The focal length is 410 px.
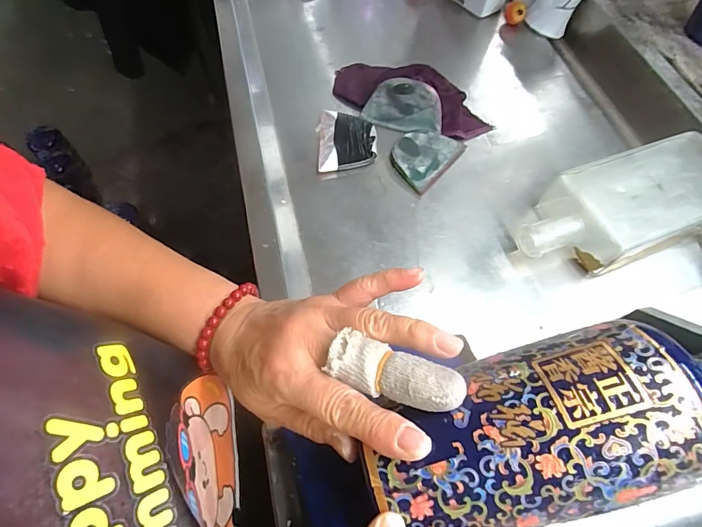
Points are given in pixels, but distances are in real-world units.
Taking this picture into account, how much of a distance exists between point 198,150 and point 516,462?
1168 mm

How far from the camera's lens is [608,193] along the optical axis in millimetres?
367

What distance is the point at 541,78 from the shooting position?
1.813 feet

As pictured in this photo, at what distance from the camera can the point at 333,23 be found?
1.894 ft

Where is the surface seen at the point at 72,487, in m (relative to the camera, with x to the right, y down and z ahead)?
(-0.112, 0.090, 0.166)

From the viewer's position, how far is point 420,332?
0.711 ft

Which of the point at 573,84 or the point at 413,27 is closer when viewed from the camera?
the point at 573,84

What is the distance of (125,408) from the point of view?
20.0 cm

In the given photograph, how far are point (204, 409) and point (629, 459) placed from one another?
9.68 inches

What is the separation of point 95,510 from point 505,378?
0.190 m

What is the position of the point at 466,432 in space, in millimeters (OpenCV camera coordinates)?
(54, 79, 192)

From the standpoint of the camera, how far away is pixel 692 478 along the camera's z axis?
0.592ft

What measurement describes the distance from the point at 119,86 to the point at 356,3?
4.022 ft

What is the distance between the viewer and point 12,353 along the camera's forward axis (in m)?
0.171

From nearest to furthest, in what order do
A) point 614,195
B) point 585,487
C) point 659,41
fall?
point 585,487 → point 614,195 → point 659,41

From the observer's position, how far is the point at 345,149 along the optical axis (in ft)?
1.405

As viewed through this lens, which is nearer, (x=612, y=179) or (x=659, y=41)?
(x=612, y=179)

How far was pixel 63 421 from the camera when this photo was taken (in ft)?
0.569

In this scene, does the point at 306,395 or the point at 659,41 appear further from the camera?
the point at 659,41

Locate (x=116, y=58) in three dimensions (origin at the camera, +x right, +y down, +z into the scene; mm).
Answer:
(-653, -570, 1150)

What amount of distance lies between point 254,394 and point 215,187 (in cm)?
101.6

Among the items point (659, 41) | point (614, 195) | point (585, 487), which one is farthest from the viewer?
point (659, 41)

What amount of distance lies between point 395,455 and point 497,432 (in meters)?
0.048
